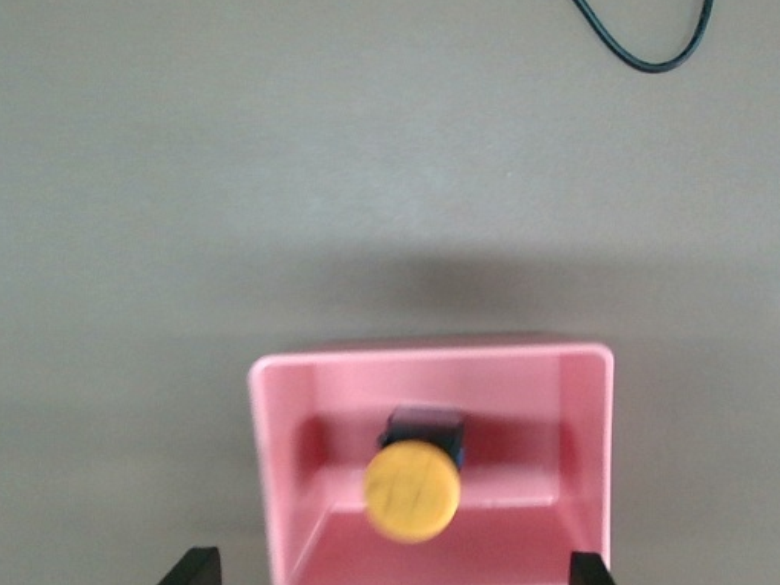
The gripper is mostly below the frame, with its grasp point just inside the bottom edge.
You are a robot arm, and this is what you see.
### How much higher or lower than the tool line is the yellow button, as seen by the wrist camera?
up: 0.2 cm

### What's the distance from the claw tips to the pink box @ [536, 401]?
16.1 cm

